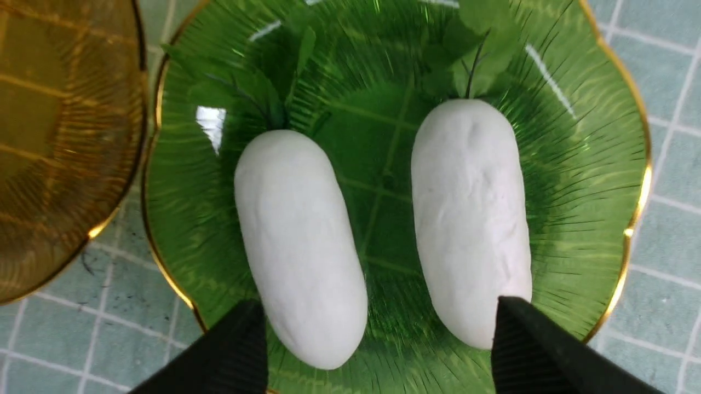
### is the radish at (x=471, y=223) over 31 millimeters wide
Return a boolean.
true

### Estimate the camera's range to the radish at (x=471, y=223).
The radish at (x=471, y=223) sits about 228 millimeters away.

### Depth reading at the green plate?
Around 260 millimeters.

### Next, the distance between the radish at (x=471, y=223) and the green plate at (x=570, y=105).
Somewhere around 90 millimeters.

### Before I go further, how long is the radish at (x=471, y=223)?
Roughly 123 millimeters.

